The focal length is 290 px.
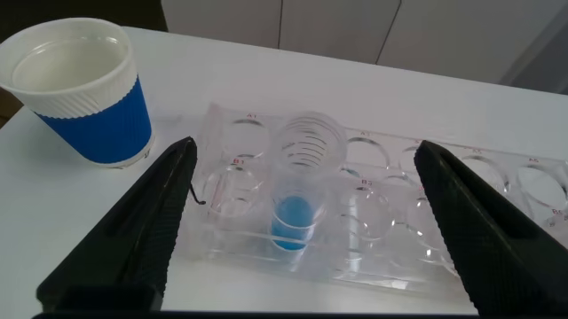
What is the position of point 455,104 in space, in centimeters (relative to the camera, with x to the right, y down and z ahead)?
(19.0, -5.8, 30.5)

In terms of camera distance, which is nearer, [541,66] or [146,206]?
[146,206]

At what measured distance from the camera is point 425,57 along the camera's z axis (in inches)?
37.62

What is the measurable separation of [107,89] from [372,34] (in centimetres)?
106.4

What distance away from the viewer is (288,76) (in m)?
0.31

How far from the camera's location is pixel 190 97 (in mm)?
283

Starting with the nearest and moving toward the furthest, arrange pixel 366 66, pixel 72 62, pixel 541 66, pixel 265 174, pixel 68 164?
pixel 265 174
pixel 72 62
pixel 68 164
pixel 366 66
pixel 541 66

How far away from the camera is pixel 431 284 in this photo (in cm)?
19.7

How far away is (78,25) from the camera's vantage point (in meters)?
0.20

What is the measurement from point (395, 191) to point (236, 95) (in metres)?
0.18

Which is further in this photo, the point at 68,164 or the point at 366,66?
the point at 366,66

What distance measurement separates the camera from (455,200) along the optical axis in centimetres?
9.0

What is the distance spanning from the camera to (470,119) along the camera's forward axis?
0.29 m

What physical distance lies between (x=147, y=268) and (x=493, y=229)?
91 millimetres

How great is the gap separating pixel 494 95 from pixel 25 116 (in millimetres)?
476

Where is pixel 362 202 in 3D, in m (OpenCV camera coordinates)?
(0.051, 0.026, 0.172)

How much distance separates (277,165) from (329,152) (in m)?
0.03

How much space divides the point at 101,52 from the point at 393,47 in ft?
3.44

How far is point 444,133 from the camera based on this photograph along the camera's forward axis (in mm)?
280

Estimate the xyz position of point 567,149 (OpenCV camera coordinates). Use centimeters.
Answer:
(28.3, -0.9, 27.8)

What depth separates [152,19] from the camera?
163.8 centimetres

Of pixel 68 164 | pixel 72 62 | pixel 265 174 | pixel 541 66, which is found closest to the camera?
pixel 265 174
